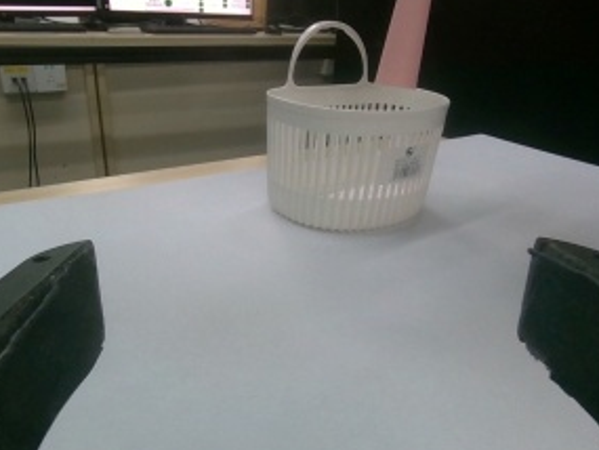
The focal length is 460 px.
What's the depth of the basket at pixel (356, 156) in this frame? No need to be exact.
0.3 metres.
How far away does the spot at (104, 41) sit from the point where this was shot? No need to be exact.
1.3 metres.
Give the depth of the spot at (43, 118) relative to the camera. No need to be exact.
1.3 metres.
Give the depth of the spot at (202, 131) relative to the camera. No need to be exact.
1.6 metres.
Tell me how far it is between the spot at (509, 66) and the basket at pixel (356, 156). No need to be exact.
1.0 metres.
